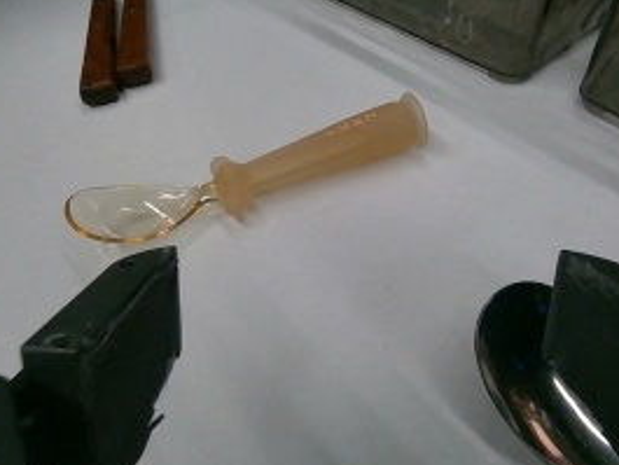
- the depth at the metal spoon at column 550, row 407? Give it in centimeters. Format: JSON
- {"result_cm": 11.2}
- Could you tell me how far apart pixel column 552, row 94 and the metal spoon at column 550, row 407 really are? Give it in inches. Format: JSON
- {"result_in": 5.6}
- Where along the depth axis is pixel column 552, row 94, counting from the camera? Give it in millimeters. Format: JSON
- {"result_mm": 207}
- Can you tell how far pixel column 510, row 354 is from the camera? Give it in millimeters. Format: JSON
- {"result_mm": 119}
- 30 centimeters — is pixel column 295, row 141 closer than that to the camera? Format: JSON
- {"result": true}
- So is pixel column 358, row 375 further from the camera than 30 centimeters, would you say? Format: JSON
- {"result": false}
